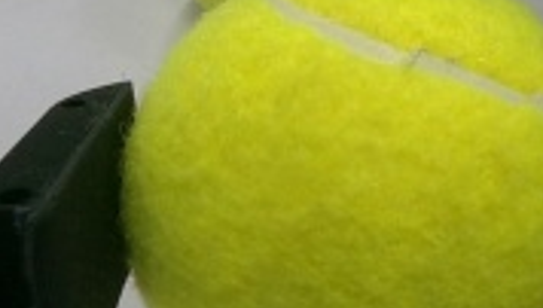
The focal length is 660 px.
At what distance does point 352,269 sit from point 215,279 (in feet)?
0.06

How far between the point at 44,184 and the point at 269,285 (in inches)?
1.15

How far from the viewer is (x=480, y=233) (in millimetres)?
76

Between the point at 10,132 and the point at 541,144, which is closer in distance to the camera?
the point at 541,144

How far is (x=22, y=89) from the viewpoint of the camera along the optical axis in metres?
0.22

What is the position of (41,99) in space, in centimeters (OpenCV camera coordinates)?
(-7.4, -1.8, 22.1)

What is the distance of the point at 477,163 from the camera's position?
76 millimetres

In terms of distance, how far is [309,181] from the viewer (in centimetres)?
7.7

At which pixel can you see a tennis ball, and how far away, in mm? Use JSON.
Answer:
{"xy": [373, 199], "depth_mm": 75}

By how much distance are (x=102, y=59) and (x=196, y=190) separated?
16.3 cm

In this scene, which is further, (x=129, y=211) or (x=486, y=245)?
(x=129, y=211)

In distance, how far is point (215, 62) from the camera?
0.09 metres

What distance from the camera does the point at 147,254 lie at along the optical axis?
0.09m

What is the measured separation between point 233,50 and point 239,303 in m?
0.03

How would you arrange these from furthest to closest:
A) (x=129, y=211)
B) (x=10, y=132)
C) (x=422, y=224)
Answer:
(x=10, y=132) → (x=129, y=211) → (x=422, y=224)

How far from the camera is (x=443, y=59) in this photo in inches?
3.15

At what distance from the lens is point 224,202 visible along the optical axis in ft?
0.27

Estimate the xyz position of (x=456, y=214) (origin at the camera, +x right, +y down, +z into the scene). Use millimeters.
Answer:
(21, 7, 75)
